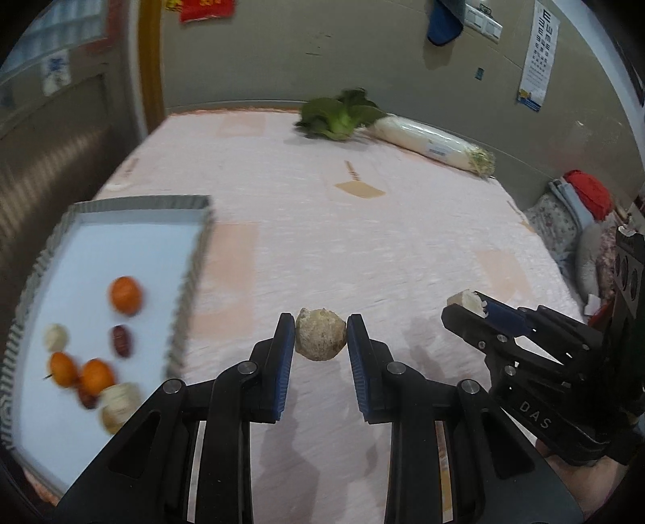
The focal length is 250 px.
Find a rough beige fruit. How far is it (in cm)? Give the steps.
Pixel: (321, 331)
Edges: (320, 309), (320, 360)
Size in pixels = 360 − 309 = 51 px
Real size ≈ 2.7 cm
Depth = focal length × real size ÷ size in pixels = 250 × 2.7 ÷ 51 = 13.2 cm
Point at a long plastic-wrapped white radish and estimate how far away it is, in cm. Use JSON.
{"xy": [417, 137], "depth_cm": 43.9}
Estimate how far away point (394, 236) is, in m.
0.30
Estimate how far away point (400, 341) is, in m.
0.21
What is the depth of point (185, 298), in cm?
17.5
